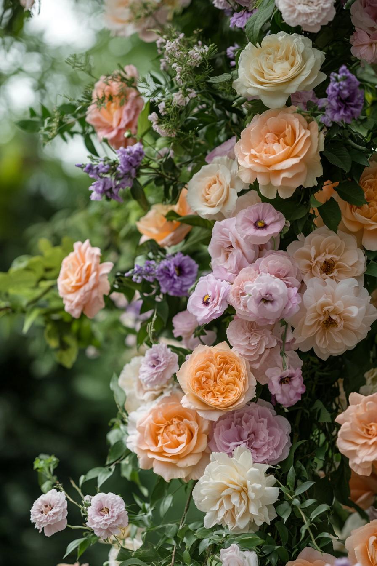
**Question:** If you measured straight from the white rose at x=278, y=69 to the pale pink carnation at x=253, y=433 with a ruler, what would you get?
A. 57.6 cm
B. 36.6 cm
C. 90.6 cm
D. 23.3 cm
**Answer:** B

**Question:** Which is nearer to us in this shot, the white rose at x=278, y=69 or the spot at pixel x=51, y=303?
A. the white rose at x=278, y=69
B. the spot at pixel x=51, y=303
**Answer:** A

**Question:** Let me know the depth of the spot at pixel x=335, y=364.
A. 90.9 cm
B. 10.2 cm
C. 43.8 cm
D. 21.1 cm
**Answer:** A

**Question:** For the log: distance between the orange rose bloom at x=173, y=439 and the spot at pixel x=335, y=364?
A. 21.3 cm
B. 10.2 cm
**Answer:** A

